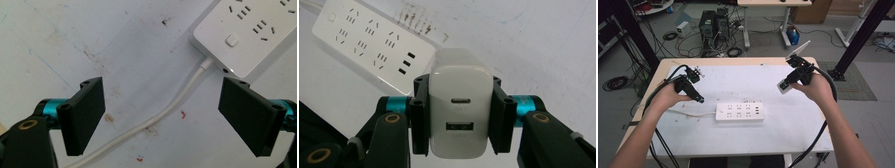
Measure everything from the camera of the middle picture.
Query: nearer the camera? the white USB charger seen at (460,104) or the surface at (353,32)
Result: The white USB charger seen at (460,104)
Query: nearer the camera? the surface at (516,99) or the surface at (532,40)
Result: The surface at (516,99)
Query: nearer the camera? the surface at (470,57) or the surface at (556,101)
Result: The surface at (470,57)
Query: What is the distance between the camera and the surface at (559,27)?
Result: Approx. 26.5 centimetres
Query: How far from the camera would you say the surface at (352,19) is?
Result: Approx. 28.2 centimetres
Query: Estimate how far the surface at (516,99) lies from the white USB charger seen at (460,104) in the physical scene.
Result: Approx. 2.8 centimetres
